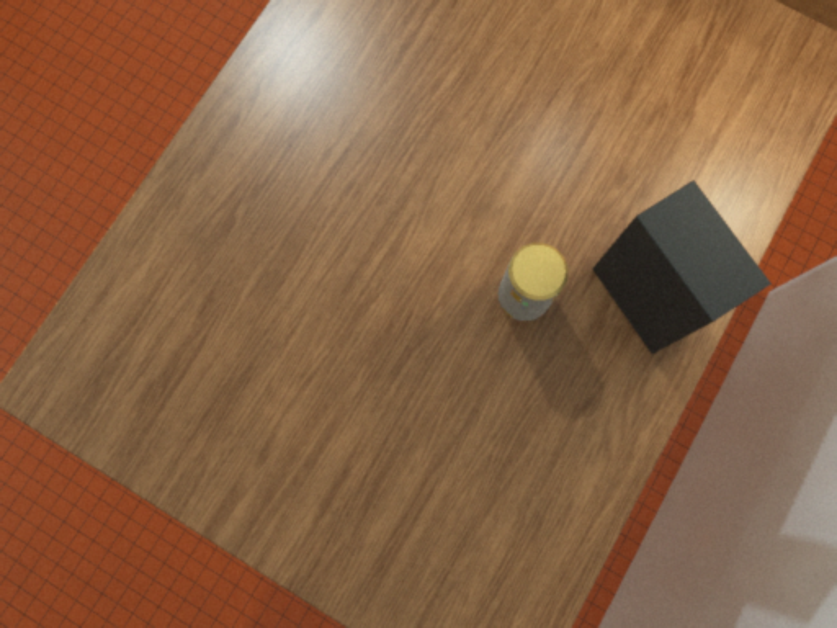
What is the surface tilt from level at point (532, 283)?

1 degree

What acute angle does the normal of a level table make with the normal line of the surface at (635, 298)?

90 degrees

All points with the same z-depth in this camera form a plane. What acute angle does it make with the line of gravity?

78 degrees

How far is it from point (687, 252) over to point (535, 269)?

6 inches

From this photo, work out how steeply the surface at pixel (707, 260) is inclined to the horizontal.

0 degrees

